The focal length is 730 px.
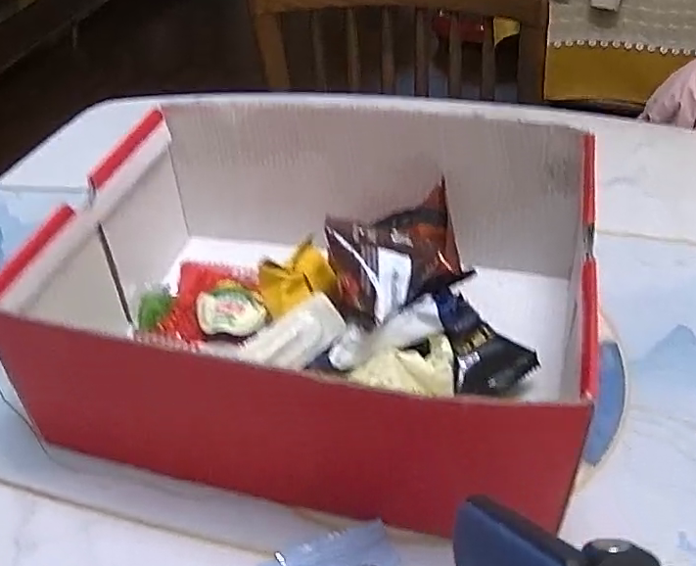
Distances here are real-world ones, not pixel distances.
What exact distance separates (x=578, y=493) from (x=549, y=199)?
18.0cm

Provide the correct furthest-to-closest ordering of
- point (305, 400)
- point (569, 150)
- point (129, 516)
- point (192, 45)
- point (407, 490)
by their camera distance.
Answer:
point (192, 45) → point (569, 150) → point (129, 516) → point (407, 490) → point (305, 400)

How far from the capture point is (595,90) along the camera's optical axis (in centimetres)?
199.0

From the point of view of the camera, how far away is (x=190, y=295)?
1.318 ft

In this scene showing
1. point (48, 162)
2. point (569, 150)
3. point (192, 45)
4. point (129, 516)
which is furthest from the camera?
point (192, 45)

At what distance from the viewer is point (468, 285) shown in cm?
47.1

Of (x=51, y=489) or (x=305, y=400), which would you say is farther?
(x=51, y=489)

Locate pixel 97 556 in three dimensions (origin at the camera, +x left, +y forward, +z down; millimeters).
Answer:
(122, 329, 136)

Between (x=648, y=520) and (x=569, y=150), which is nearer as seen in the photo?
(x=648, y=520)

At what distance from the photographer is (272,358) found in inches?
14.82

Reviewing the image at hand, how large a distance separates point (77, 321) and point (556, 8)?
5.991 feet

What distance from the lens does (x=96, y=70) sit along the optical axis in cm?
289.2

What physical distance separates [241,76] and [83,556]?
2553 mm

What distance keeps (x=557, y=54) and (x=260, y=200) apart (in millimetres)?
1716

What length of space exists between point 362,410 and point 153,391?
0.324ft

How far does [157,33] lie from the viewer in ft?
10.433

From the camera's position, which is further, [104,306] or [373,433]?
[104,306]

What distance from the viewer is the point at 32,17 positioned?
2795mm

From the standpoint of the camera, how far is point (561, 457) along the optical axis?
268 millimetres

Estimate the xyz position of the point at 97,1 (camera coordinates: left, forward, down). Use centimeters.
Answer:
(117.5, 323.9, -140.2)

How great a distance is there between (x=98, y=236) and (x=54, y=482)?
0.480 feet

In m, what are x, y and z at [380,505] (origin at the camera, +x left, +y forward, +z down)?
(-0.017, 0.326, 0.102)

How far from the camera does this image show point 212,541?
13.20 inches
